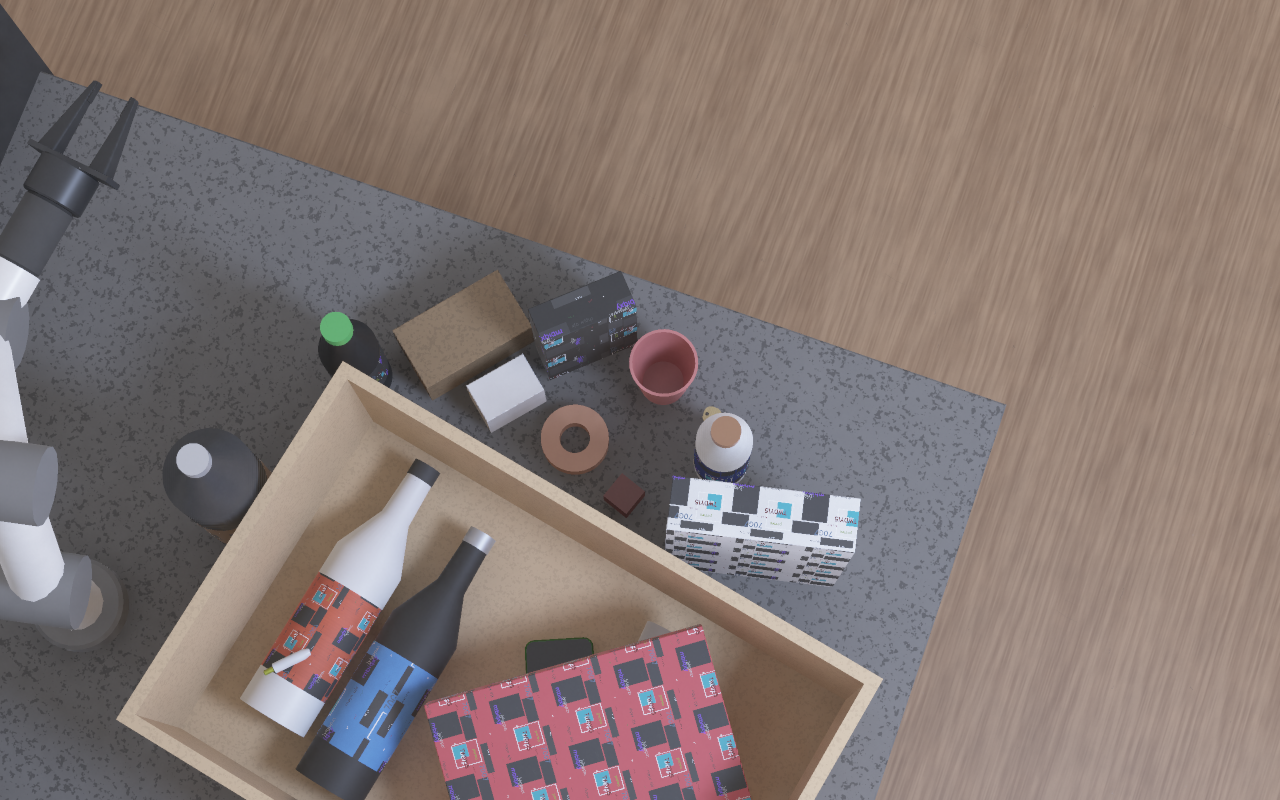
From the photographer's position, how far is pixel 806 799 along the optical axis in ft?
7.122

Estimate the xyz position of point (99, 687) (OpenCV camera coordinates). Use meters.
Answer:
(-0.559, 0.297, 2.413)

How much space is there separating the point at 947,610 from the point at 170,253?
3.974ft

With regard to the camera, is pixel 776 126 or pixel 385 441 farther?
pixel 776 126

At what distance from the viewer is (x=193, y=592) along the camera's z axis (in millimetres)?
2432

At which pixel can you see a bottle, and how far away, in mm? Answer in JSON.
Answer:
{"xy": [723, 448], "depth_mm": 2301}

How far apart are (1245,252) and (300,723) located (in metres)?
1.586

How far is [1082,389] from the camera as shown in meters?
3.216

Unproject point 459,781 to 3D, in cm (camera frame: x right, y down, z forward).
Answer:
(-17.6, 37.3, 227.9)

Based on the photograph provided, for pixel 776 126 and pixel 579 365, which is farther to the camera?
pixel 776 126

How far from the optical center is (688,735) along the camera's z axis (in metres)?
2.282

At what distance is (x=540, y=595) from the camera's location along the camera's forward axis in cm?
242.7

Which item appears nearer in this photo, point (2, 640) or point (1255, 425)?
point (2, 640)

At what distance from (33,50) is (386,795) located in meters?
0.881

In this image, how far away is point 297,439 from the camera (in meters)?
2.240

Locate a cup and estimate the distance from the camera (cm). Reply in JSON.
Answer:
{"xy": [663, 365], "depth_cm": 247.4}

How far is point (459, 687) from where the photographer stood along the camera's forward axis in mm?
2409

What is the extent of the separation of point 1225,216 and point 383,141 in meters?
1.186

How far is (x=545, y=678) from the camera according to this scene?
7.498 feet
